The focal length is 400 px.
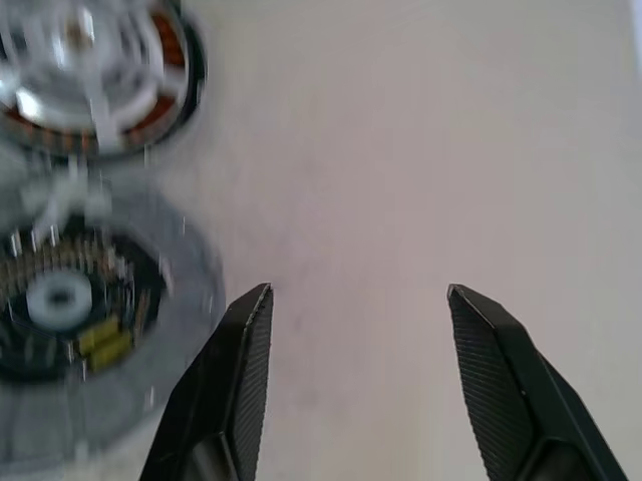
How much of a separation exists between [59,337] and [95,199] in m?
0.052

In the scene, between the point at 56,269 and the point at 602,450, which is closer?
the point at 602,450

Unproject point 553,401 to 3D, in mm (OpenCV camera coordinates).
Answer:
(40, 27, 66)

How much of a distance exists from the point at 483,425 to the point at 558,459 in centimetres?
2.0

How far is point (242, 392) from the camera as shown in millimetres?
70

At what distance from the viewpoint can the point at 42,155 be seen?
5.83 inches

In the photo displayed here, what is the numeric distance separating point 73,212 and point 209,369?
11.1cm

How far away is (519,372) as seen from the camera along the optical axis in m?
0.070

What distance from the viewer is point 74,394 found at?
0.447 feet

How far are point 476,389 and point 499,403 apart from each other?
0.012 m

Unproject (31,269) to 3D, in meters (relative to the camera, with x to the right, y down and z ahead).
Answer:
(-0.101, 0.010, 0.138)

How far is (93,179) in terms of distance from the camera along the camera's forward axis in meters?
0.155

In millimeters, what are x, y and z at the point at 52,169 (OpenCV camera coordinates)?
(-100, -27, 149)

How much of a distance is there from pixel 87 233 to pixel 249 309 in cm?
9.6

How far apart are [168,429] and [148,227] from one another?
4.39 inches

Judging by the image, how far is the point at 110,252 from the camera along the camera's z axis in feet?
0.497

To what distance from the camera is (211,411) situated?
0.214 ft

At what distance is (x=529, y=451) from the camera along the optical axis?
0.064m

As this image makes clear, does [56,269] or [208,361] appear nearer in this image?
[208,361]

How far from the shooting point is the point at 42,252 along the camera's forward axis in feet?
0.463
